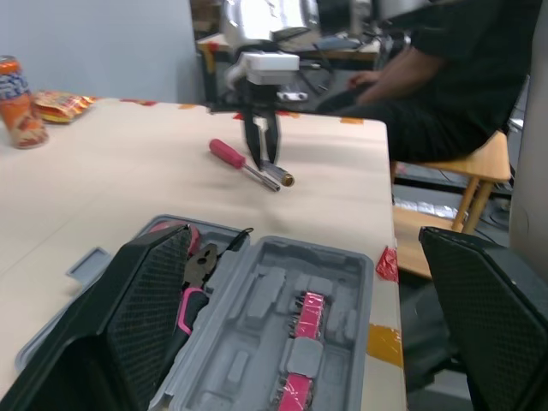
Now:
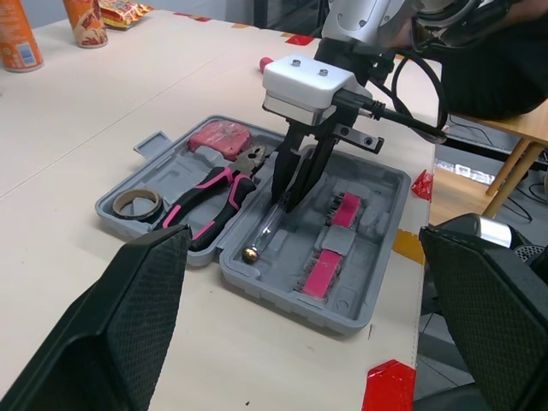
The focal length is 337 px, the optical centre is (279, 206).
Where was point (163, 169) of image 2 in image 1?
hidden
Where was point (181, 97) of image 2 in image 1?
[125, 195]
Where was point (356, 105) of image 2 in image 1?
moved
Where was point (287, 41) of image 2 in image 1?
[235, 117]
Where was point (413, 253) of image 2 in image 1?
[389, 353]
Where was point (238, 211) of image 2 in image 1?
[189, 336]
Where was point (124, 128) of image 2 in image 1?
[61, 243]
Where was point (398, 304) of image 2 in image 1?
out of view
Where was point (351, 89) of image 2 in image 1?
moved
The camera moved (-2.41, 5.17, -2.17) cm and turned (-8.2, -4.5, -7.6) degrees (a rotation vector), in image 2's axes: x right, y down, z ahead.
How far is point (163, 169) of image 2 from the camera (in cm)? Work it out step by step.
Match in image 1: hidden, so can't triangulate
Depth by eye ≈ 34.4 cm
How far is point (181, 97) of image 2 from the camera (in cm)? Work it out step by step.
Match in image 1: (125, 195)
Lens distortion: small
Without the rotation = (125, 195) rotated by (8.2, 4.5, 7.6) degrees = (159, 129)
Parallax in y = 129 − 97 = 32 px
Pixels from centre = 129 − 206 = -77 px
Depth = (focal length × move down − pixels from centre × move ahead) ÷ parallax = (337 × 5.17 − (-77) × (-2.17)) ÷ 32 = (1742.29 − 167.09) ÷ 32 = 1575.2 ÷ 32 = 49.2 cm
